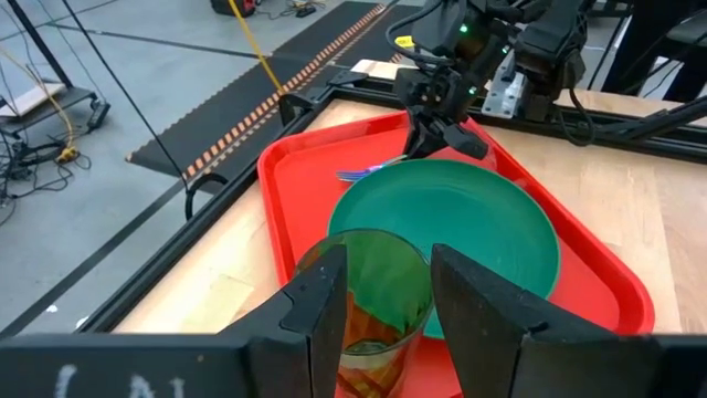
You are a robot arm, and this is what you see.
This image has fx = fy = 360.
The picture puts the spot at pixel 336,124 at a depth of 24.9 inches.
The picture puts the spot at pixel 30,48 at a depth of 109.7 inches.
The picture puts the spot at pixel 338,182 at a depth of 20.8 inches.
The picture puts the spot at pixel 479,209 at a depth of 17.7 inches.
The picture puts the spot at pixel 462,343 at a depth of 3.2 inches.
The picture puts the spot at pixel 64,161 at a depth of 85.1 inches.
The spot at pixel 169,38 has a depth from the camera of 135.8 inches.
